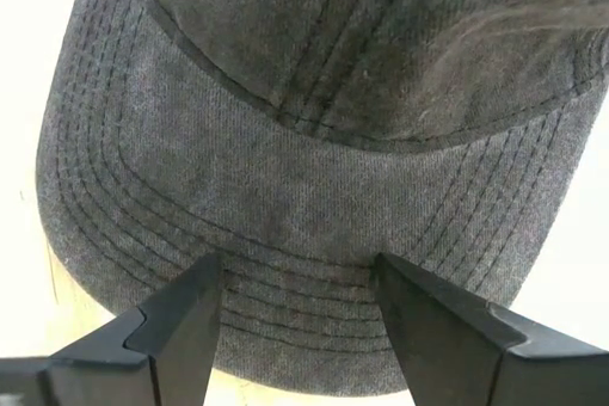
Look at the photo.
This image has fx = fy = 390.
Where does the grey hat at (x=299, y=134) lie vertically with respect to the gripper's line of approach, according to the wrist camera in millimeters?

Up: 39 mm

